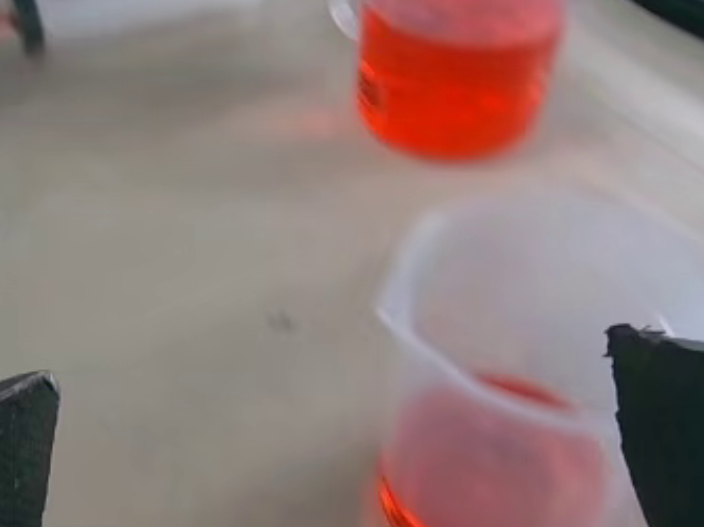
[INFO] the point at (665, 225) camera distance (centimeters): 34.5
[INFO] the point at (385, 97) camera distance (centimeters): 35.7
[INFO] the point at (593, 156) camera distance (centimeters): 37.6
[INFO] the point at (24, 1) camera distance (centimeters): 38.2
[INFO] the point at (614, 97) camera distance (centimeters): 41.1
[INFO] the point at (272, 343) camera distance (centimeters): 27.6
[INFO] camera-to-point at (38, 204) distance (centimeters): 31.7
